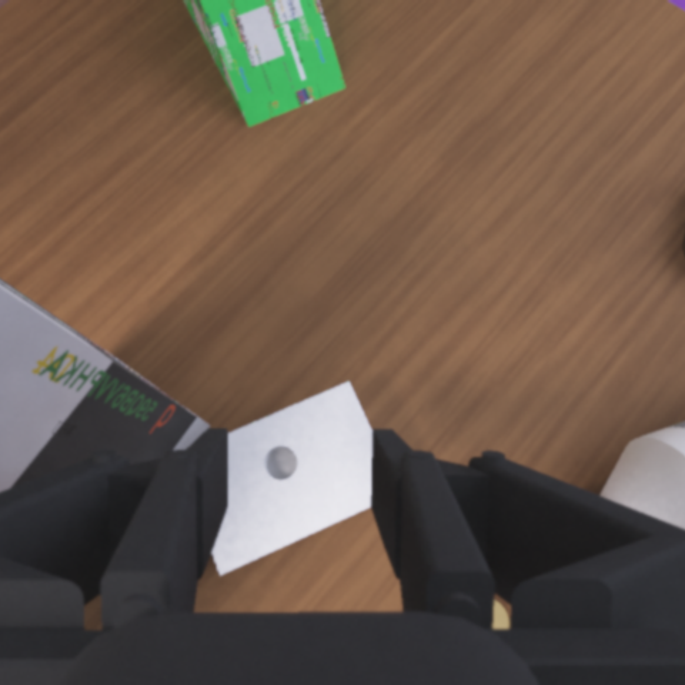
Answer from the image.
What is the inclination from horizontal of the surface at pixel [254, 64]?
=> 39°
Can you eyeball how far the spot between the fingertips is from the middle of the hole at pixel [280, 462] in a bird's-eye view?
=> 0.6in
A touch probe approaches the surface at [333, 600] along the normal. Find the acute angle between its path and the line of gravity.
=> 0°
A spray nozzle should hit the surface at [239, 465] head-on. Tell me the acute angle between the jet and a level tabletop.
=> 90°
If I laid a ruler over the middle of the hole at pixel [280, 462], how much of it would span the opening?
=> 0.6in
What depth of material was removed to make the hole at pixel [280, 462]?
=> 0.4in
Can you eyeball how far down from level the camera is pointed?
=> 73°
